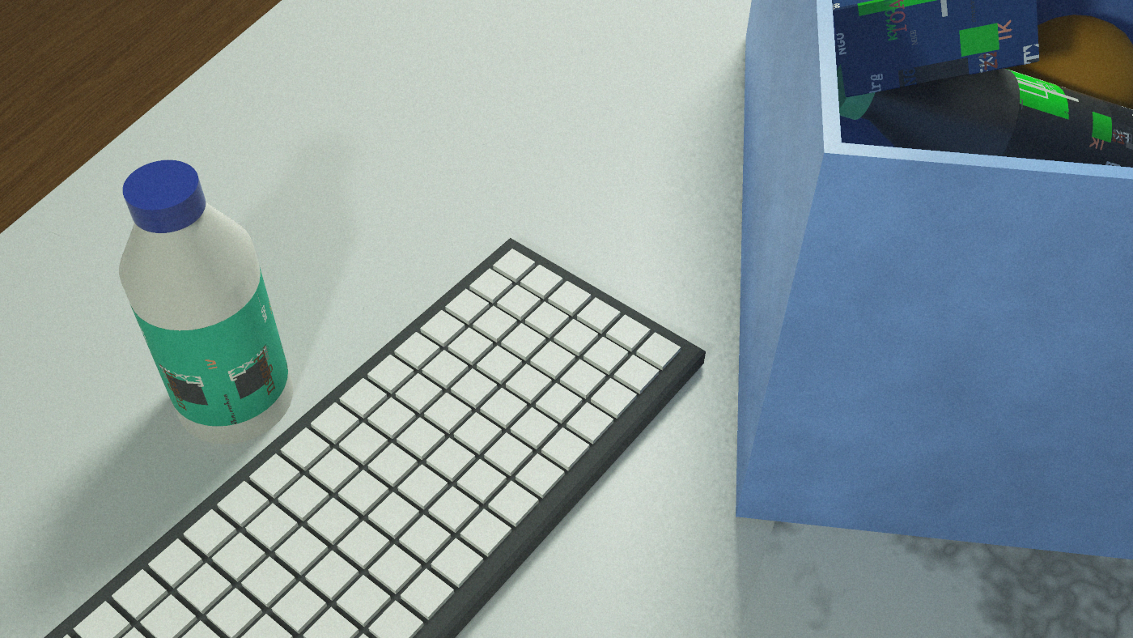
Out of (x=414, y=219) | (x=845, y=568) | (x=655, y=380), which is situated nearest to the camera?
(x=845, y=568)

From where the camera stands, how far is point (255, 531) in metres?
0.493

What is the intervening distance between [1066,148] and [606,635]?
1.111 ft

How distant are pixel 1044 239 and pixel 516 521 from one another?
25.0cm

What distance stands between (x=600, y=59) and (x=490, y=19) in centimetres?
8.8

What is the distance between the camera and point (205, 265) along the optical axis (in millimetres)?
466

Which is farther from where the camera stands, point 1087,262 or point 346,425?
point 346,425

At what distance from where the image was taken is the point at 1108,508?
0.479 meters

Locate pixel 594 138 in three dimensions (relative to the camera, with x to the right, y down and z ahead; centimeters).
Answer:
(1.7, -11.3, 69.6)

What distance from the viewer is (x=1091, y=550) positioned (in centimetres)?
50.4

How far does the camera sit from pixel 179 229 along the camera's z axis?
0.455 meters

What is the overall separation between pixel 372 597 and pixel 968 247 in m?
0.277

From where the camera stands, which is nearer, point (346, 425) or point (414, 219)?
point (346, 425)

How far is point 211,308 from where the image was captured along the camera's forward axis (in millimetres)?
474

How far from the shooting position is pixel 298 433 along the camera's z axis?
0.531 metres

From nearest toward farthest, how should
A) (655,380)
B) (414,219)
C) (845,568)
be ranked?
(845,568), (655,380), (414,219)

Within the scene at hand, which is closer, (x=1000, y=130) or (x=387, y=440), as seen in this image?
(x=387, y=440)

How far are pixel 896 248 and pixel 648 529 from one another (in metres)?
0.196

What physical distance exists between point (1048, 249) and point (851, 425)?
0.116 meters

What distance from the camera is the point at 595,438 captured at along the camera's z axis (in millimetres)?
528

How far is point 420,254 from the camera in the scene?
2.062 ft

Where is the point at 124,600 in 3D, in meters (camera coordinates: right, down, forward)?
(-0.186, 0.118, 0.471)

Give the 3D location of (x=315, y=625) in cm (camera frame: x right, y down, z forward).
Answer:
(-10.4, 12.7, 46.4)
